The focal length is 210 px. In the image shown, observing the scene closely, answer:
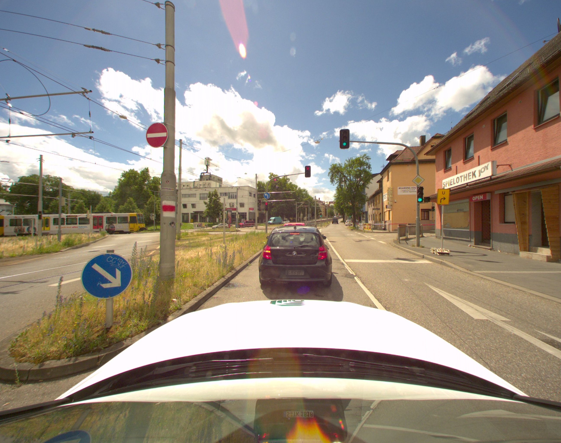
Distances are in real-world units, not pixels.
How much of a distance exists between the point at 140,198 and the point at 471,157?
78720mm

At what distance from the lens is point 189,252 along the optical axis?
9006mm

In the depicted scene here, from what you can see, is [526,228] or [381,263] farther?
[526,228]

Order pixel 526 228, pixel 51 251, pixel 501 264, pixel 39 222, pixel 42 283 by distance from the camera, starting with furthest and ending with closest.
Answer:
pixel 39 222, pixel 51 251, pixel 526 228, pixel 501 264, pixel 42 283

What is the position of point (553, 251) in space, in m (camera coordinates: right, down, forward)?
(8.92, 1.01, 6.96)

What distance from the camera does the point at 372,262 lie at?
7739 mm

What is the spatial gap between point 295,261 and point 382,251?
7.61 meters

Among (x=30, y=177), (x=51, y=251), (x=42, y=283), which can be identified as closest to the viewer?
(x=42, y=283)

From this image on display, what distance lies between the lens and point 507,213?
9.18 metres

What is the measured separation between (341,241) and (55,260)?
1522 centimetres

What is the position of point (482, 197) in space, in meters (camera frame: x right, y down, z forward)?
(9.65, -1.09, 10.24)

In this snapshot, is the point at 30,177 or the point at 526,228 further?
the point at 30,177

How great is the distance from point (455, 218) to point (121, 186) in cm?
8342

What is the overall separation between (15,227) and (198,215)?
4331 centimetres

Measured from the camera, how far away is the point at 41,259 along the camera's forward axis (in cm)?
914

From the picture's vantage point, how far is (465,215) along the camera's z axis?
12.0m

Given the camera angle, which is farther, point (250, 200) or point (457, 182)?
point (250, 200)

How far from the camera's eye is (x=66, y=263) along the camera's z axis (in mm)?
8138

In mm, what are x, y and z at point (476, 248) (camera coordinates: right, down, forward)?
(9301, 1366, 10150)

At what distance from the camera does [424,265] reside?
7.02 metres

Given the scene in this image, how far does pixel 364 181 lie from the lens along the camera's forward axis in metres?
36.8

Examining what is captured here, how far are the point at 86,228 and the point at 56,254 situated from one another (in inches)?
1195

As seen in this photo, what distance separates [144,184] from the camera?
7289 centimetres
